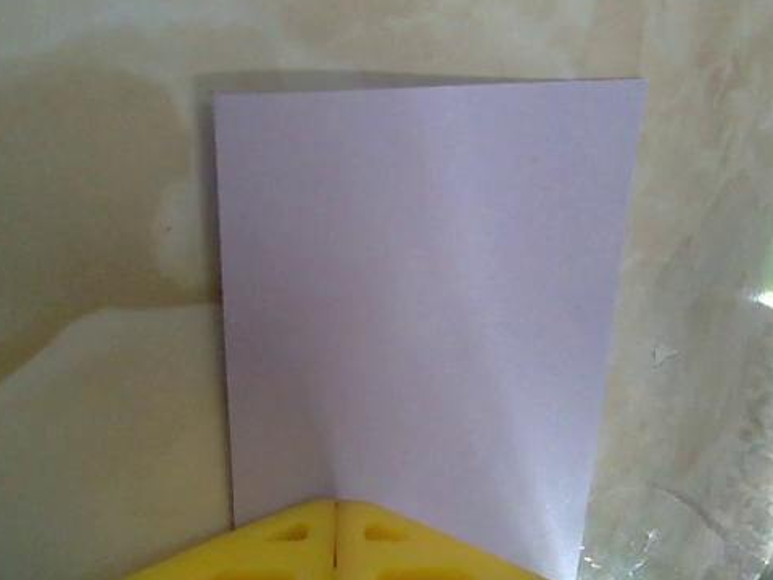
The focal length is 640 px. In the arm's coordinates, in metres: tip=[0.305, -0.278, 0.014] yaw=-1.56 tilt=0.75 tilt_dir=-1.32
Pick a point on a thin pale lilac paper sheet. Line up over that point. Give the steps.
Thin pale lilac paper sheet: pixel (424, 236)
Spot straight below the gripper: (328, 528)
Offset right in the image ≈ 0.017 m
Offset up in the image ≈ 0.043 m
Image right, in the arm's axes = (cos(yaw), sin(yaw)) = (cos(-1.56), sin(-1.56)) = (0.011, -1.000)
Image up, in the arm's axes = (-sin(yaw), cos(yaw)) = (1.000, 0.011)
Move = offset right * image right + offset up * image up = 0.017 * (0.011, -1.000) + 0.043 * (1.000, 0.011) = (0.043, -0.017) m
New position = tip + move = (0.305, -0.278) + (0.043, -0.017) = (0.348, -0.295) m
Length of the move = sqrt(0.043^2 + (-0.017)^2) = 0.046 m
Already lined up (within 0.02 m)? 0.046 >= 0.02, so no
